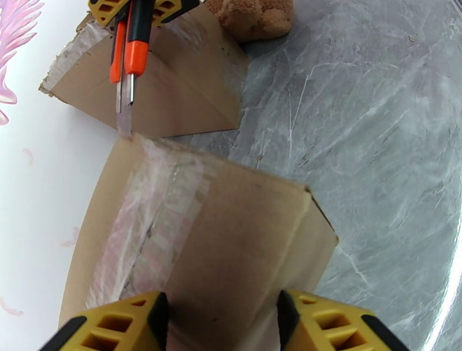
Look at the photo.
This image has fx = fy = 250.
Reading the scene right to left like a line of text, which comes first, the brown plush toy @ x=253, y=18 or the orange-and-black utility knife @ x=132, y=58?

the brown plush toy

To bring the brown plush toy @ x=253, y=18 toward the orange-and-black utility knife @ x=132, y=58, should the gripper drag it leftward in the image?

yes

